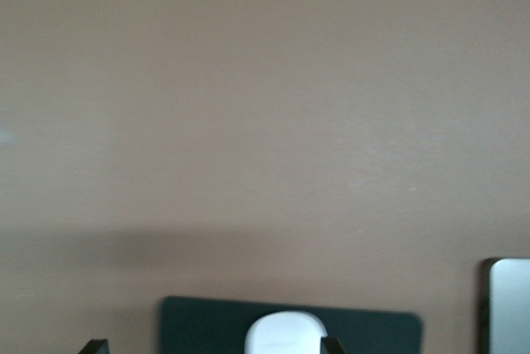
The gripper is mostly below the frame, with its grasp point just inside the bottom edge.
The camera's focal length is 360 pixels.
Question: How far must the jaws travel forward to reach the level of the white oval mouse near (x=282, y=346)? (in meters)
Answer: About 0.096 meters, forward only.

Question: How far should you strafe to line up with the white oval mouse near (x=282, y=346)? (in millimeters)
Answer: 42 millimeters to the right.

